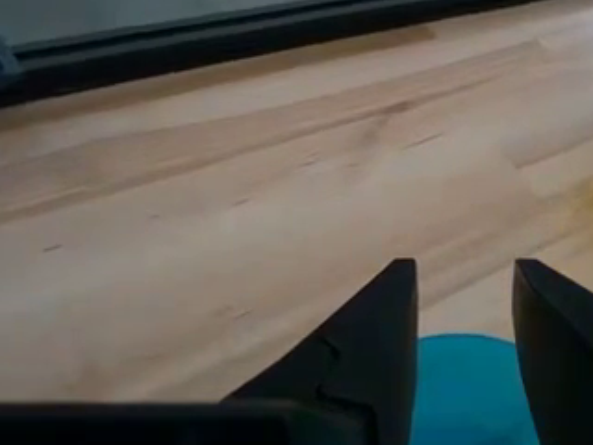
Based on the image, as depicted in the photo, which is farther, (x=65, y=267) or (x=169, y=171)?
(x=169, y=171)

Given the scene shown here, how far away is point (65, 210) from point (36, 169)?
27 millimetres

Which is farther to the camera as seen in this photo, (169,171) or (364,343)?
(169,171)

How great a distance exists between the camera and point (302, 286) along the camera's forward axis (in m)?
0.272

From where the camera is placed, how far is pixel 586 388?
68 millimetres

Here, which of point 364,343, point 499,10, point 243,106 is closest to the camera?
point 364,343

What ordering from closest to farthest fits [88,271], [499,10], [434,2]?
1. [88,271]
2. [434,2]
3. [499,10]

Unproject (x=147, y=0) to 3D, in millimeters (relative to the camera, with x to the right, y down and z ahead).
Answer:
(-433, -661, 1863)

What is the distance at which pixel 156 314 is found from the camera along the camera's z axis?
259 mm

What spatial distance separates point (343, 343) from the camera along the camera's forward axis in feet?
0.238

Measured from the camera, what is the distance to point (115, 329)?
0.832ft

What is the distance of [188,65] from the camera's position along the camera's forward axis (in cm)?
34.4

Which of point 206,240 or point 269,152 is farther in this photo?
point 269,152

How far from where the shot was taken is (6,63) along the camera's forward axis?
296mm

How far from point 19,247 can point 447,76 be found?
0.251 m

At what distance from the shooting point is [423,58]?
14.85 inches

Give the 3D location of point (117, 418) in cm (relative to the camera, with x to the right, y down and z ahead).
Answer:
(-1.0, 1.1, 3.8)

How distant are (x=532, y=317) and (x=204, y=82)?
283mm

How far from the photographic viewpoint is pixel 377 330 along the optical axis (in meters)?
0.075

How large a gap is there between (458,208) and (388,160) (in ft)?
0.152

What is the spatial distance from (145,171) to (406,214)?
127mm

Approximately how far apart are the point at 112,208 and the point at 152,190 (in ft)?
0.063

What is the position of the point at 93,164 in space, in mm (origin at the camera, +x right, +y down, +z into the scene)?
(-92, -28, 300)
